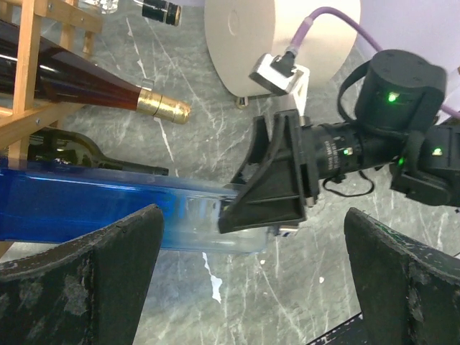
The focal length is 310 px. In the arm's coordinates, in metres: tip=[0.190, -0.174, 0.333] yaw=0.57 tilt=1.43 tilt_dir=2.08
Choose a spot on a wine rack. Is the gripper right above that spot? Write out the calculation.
Wine rack: at (21, 118)
Spot straight below the gripper: (160, 301)
Error right in the picture ≈ -0.161 m
Error up in the picture ≈ 0.113 m
Picture right, in the arm's axes = (cos(yaw), sin(yaw)) = (cos(0.57), sin(0.57)) = (0.842, 0.540)
Picture up, in the arm's axes = (-sin(yaw), cos(yaw)) = (-0.540, 0.842)
Move = error right × picture right + error up × picture up = -0.161 × (0.842, 0.540) + 0.113 × (-0.540, 0.842) = (-0.197, 0.008) m
Target = tip + move = (0.190, -0.174) + (-0.197, 0.008) = (-0.007, -0.166) m
Distance to move = √((-0.197)² + 0.008²) = 0.197 m
Lined up (within 0.02 m)? 0.197 ≥ 0.02, so no
